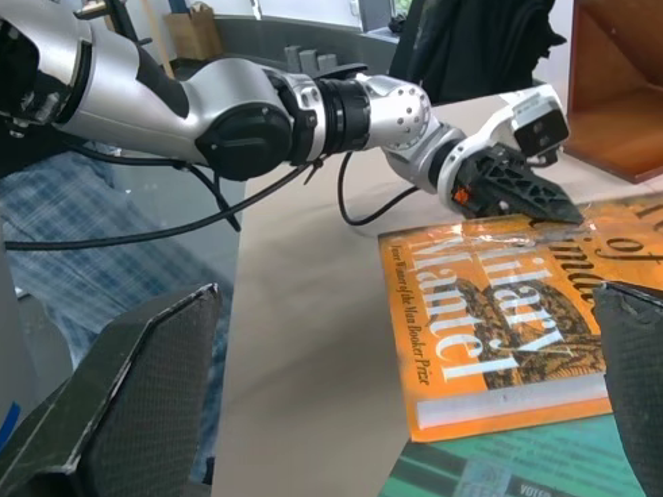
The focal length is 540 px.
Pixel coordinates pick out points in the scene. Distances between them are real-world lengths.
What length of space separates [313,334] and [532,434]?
0.16 meters

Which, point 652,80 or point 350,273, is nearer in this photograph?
point 350,273

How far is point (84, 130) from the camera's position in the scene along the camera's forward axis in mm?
314

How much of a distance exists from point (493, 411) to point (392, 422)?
5.4cm

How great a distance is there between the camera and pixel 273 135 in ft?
1.16

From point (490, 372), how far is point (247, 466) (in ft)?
0.46

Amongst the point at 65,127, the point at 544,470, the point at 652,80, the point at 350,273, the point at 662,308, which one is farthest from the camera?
the point at 652,80

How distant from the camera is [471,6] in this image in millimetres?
930

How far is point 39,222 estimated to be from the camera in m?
0.76

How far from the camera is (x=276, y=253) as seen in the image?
0.47 m

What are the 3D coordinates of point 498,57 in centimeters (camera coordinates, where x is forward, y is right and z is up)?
(95.6, 30.7, 35.1)

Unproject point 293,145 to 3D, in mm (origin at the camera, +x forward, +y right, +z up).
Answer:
(379, -27, 74)

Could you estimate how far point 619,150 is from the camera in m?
0.50

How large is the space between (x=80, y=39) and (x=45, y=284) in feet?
1.95

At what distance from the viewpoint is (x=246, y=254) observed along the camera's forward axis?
477 millimetres

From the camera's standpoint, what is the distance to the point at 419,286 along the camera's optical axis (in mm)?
362

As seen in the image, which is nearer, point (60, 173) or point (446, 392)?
point (446, 392)

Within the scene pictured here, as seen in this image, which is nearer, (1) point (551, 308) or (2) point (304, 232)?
(1) point (551, 308)

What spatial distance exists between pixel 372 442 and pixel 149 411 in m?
0.23

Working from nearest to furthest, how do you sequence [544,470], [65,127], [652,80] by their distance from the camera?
[544,470] < [65,127] < [652,80]

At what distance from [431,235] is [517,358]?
0.15m

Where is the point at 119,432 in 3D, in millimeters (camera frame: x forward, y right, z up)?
(64, -25, -22)

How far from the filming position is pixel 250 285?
432 mm
